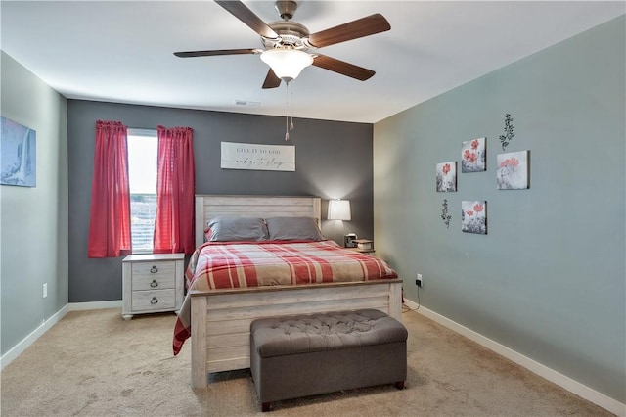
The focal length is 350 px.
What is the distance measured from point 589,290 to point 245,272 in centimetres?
231

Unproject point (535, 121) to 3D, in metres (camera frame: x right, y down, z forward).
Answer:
(1.70, -0.66, 2.70)

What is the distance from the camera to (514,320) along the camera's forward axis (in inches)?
113

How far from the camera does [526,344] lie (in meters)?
2.76

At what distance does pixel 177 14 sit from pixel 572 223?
2922 mm

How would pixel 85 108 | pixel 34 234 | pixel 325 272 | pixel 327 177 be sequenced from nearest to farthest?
pixel 325 272
pixel 34 234
pixel 85 108
pixel 327 177

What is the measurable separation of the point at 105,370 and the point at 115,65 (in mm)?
2445

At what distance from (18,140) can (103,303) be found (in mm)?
2088

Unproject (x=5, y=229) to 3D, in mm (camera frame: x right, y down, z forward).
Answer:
(-2387, 163, 2746)

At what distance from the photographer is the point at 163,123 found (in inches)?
171

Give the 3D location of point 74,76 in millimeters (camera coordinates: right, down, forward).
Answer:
(-2222, -1228, 3303)

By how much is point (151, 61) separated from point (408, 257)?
3.39 m

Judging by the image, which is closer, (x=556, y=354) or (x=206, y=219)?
(x=556, y=354)

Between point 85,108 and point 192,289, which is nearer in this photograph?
point 192,289

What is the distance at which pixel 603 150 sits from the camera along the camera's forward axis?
2.25 m

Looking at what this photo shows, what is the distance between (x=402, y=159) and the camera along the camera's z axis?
4.45m

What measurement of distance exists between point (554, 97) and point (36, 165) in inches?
172

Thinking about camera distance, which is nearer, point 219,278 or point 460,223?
point 219,278

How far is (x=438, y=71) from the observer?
10.1ft

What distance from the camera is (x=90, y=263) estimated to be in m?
4.12

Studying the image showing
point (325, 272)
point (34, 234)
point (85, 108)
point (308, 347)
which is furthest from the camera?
point (85, 108)

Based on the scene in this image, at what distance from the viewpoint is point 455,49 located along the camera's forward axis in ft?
8.61

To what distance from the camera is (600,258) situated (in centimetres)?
227
